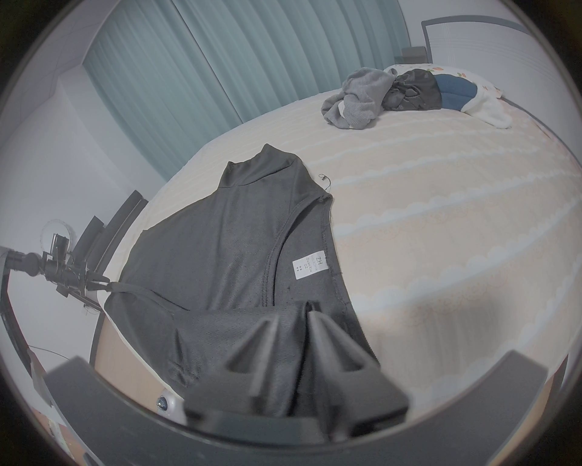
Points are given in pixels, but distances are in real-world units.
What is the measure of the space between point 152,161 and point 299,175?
265.3 cm

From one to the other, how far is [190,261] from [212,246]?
0.148ft

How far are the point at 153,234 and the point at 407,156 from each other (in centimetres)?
59.9

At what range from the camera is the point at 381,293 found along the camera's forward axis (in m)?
0.109

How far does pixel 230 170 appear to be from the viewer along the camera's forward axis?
1.141 feet

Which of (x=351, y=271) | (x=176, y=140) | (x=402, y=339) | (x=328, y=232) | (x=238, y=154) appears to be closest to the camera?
(x=402, y=339)

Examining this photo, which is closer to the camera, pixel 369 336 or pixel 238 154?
pixel 369 336

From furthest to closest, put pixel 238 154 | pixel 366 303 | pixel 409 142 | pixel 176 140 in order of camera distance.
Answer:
pixel 176 140 > pixel 238 154 > pixel 409 142 > pixel 366 303

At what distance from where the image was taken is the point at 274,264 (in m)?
0.158

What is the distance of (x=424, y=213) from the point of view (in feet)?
0.432

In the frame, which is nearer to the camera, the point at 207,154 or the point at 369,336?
the point at 369,336

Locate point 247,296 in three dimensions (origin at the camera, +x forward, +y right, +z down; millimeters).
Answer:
(147, -43, 63)

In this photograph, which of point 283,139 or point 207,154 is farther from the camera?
point 207,154

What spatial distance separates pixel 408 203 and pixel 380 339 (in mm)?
139

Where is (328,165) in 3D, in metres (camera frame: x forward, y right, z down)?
(0.243, 0.062, -0.111)

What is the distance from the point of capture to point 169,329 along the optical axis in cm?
12.9

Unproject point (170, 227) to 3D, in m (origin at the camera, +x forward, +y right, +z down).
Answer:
(0.325, -0.292, -0.013)

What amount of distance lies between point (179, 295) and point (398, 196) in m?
0.303

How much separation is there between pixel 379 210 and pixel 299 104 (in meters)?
0.987

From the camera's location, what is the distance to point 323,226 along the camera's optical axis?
0.544 ft

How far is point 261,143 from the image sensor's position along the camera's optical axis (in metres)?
0.458

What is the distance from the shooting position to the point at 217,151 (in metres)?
0.705

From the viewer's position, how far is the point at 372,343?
91 mm
